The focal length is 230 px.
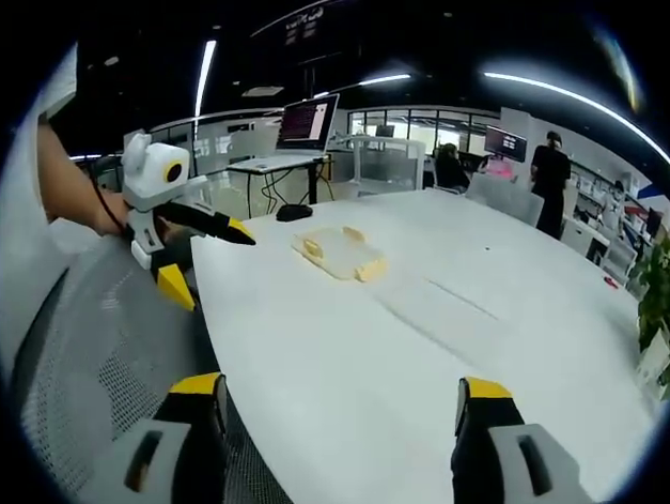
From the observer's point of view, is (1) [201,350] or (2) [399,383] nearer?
(2) [399,383]

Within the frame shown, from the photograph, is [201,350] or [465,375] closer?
[465,375]

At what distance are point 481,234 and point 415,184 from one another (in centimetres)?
83.5

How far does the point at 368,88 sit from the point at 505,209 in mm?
5615

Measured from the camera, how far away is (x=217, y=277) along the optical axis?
35.4 cm

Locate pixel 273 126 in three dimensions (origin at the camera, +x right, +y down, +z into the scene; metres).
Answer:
(-1.543, -3.155, 4.854)

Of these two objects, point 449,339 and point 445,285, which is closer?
point 449,339

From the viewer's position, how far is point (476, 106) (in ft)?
11.924

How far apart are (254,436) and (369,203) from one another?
0.724m

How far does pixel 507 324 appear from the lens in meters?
0.250

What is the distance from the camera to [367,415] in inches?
6.36

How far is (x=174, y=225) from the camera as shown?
23.7 centimetres

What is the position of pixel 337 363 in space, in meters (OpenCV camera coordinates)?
(0.002, 0.117, 0.216)

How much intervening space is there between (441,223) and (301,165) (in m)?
0.472

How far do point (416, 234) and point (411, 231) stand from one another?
23 mm

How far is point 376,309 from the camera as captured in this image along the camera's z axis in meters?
0.292

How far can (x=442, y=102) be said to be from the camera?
4092 millimetres

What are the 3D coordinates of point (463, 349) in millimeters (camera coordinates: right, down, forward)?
(157, 116, 223)

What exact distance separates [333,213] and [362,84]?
211.10 inches

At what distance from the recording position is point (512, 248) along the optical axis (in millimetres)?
493

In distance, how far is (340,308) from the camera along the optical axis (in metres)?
0.295

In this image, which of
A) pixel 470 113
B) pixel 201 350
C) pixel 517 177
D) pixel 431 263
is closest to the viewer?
pixel 201 350

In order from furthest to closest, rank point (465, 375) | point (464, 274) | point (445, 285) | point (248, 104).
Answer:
point (248, 104), point (464, 274), point (445, 285), point (465, 375)
